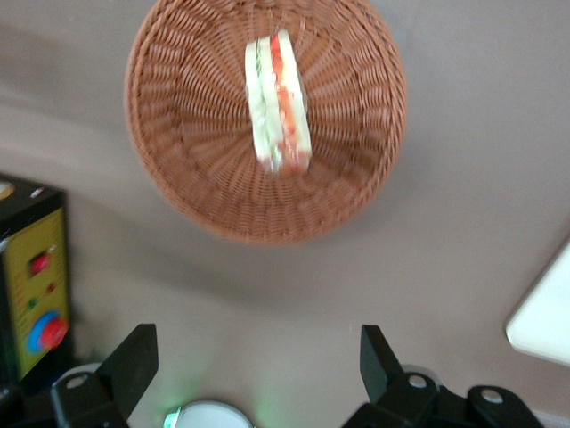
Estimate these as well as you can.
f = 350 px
Which of the sandwich and the yellow control box is the camera farther from? Answer in a sentence.
Between the yellow control box and the sandwich, the one that lies farther from the camera is the yellow control box.
Grasp planning: width of the sandwich? Answer in a sentence.
Side to side, the width of the sandwich is about 53mm.
